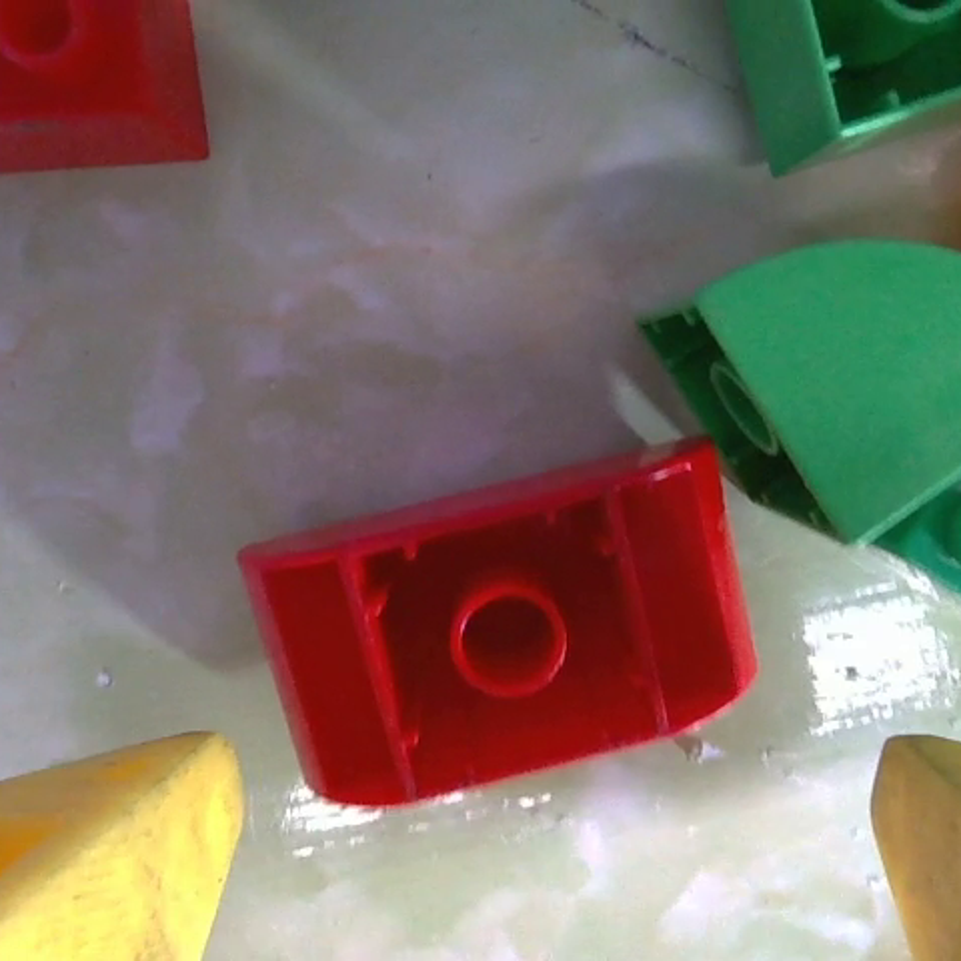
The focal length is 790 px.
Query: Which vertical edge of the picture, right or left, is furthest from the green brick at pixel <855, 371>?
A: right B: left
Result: B
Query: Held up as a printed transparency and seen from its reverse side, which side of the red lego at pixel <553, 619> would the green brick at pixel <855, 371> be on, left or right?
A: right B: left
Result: B
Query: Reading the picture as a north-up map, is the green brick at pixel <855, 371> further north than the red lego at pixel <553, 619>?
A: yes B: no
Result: A
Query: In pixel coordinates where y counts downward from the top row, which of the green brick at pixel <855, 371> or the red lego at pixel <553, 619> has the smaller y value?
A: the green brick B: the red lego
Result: A
